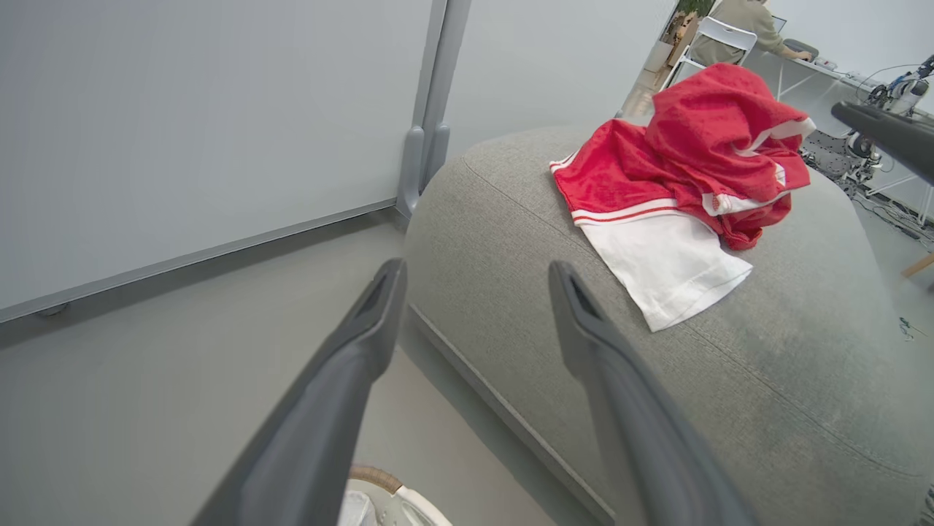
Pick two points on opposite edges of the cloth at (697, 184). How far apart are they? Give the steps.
True span ~ 22.4 cm
Opposite edges: (600, 255), (800, 111)
Span in pixels = sqrt((800 - 600)**2 + (255 - 111)**2) = 246 px
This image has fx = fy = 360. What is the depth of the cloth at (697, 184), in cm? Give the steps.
Distance from the camera = focal length * true span / span in pixels = 360 * 22.4 / 246 = 32.8 cm
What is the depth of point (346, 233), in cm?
75.3
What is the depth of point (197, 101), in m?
0.409
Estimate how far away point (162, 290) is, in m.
0.534
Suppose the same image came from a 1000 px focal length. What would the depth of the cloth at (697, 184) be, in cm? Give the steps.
Distance from the camera = focal length * true span / span in pixels = 1000 * 22.4 / 246 = 91.1 cm
